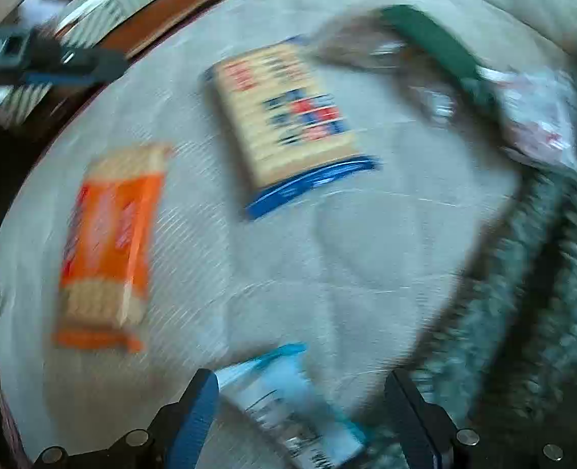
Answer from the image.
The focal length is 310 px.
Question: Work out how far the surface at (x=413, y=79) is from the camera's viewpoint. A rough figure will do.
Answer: 20 centimeters.

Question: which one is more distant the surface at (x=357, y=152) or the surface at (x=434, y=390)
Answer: The surface at (x=357, y=152).

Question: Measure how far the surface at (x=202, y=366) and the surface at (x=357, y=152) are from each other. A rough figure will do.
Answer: 15 centimeters.

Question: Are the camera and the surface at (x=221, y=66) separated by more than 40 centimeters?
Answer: No.

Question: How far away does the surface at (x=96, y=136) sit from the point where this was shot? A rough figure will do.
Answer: 23 centimeters.

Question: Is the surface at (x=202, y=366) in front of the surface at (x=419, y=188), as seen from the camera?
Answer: Yes.

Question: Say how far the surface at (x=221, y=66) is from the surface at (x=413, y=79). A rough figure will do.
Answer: 14 centimeters.

